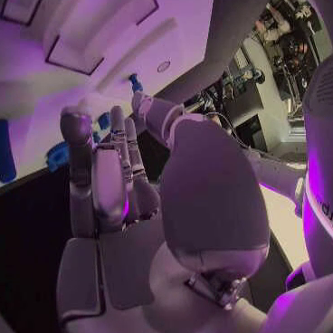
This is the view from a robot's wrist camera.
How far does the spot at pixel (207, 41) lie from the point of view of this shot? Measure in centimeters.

It's 14.8cm away.

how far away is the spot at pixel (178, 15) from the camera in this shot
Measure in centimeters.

Maybe 7.4cm.

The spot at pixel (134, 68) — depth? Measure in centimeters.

11.9cm.

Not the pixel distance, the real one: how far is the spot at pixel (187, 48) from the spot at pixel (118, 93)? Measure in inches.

4.4in or so.

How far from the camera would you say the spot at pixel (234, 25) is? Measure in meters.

It's about 0.127m away.

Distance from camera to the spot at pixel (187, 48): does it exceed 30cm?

no

